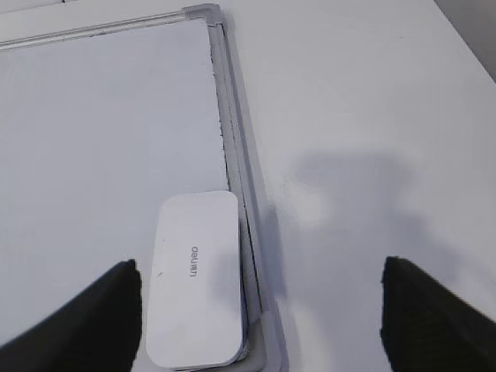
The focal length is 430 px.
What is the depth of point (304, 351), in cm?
29.2
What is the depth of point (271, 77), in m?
0.46
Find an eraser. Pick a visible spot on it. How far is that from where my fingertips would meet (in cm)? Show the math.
Where the fingertips would meet: pixel (260, 286), depth ~ 12.1 cm
Eraser: pixel (198, 278), depth ~ 29.0 cm
Forward = object depth - fingertip depth = 29.0 - 12.1 = 16.9 cm
Right of the fingertips ~ -4.3 cm
Down from the fingertips ~ 3.0 cm
Total distance = sqrt(forward**2 + right**2 + down**2) = sqrt(16.9**2 + (-4.3)**2 + 3.0**2) = 17.7 cm
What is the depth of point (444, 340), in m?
0.09
